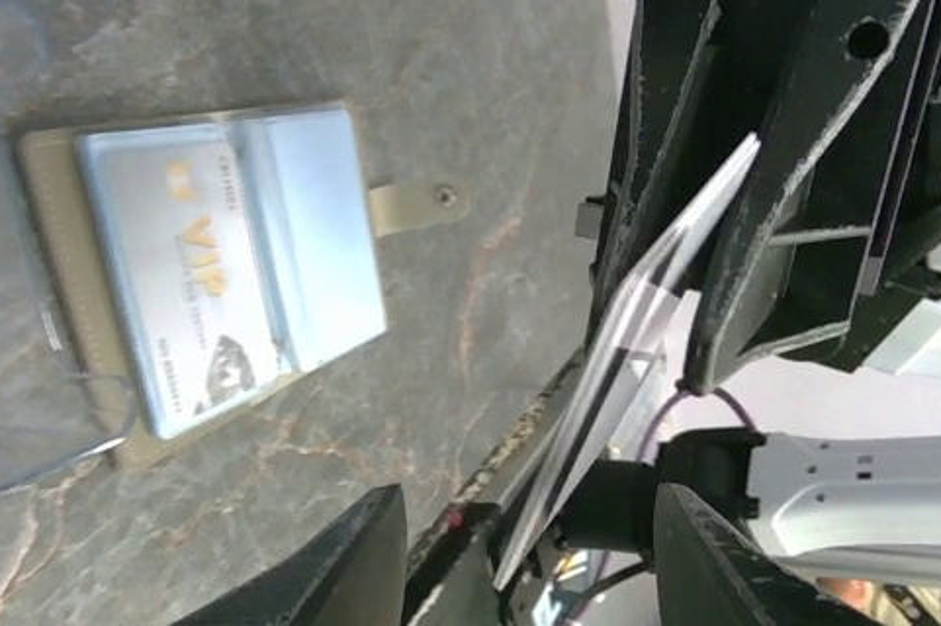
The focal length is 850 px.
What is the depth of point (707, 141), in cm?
17.5
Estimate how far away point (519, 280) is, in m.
0.543
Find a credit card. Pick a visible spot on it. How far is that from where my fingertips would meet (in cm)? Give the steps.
Where the fingertips would meet: at (528, 499), depth ≈ 14.9 cm
Credit card: at (161, 171), depth ≈ 26.6 cm
Ahead = object depth - fingertip depth = 26.6 - 14.9 = 11.7 cm
Right of the fingertips ≈ -11.7 cm
Down from the fingertips ≈ -8.9 cm
Distance = √(ahead² + right² + down²) = √(11.7² + (-11.7)² + (-8.9)²) = 18.8 cm
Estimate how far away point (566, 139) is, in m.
0.609
